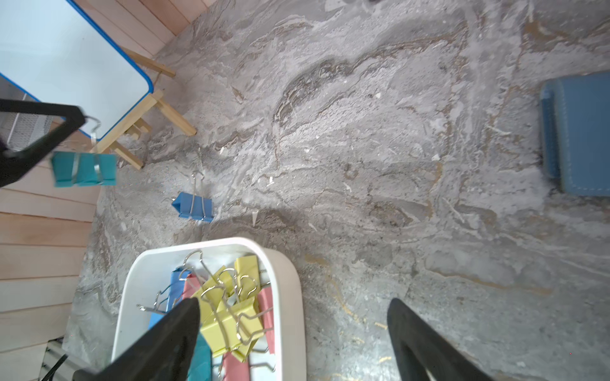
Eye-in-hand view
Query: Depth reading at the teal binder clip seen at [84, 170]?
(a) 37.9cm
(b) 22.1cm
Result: (b) 22.1cm
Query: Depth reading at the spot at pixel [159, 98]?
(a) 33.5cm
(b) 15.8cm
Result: (a) 33.5cm
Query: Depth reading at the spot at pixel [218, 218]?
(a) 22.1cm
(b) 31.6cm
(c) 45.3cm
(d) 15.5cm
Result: (b) 31.6cm
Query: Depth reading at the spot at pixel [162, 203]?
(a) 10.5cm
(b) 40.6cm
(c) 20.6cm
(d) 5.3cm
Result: (b) 40.6cm
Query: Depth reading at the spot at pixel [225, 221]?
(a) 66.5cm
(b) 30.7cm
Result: (b) 30.7cm
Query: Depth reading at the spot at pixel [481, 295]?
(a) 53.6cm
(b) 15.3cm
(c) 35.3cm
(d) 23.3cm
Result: (b) 15.3cm
